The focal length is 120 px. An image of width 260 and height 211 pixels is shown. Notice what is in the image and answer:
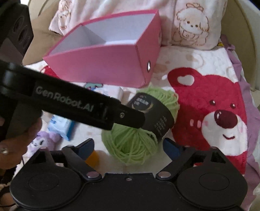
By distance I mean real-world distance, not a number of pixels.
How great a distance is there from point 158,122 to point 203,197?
0.360 ft

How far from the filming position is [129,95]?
24.9 cm

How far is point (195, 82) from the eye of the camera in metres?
0.22

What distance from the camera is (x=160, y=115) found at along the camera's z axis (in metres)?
0.14

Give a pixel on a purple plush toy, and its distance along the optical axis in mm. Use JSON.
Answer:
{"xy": [43, 139], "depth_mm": 206}

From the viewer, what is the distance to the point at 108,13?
298mm

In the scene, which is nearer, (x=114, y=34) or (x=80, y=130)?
(x=80, y=130)

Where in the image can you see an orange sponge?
[92, 158]

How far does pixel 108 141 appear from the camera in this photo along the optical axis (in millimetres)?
145

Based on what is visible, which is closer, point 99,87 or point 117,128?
point 117,128

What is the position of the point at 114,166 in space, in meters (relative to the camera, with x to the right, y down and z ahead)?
(-0.024, 0.086, 0.182)

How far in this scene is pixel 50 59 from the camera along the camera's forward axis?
0.24 meters

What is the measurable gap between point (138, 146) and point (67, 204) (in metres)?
0.11

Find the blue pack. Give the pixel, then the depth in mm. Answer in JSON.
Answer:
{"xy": [61, 125], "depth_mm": 230}

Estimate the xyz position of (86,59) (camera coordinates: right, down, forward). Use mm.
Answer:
(-83, -104, 211)

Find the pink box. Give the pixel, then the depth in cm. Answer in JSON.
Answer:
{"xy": [104, 64], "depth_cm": 21.3}

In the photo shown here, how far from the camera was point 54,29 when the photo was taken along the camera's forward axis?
36.9 centimetres

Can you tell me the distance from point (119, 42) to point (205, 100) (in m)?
0.32

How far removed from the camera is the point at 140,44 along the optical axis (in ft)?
0.55

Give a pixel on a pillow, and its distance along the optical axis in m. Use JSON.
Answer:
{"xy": [191, 24], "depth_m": 0.227}

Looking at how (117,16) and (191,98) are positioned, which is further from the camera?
(117,16)

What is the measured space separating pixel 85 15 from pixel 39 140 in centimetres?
42.5
